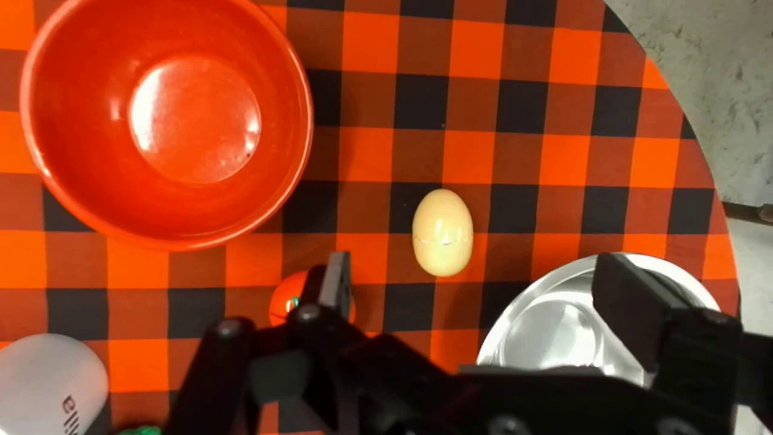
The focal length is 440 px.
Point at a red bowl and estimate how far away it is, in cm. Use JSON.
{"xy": [167, 97], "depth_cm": 30.7}
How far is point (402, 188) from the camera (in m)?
0.338
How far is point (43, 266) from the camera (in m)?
0.310
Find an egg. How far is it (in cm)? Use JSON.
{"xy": [441, 218], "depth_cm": 30.7}
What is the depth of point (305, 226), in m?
0.332
